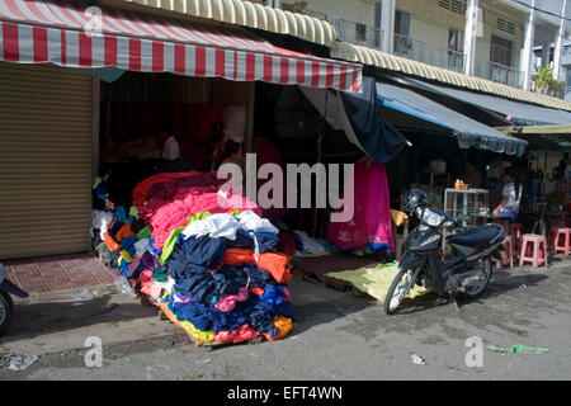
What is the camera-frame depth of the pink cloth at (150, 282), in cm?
534.4
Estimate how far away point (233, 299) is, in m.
4.488
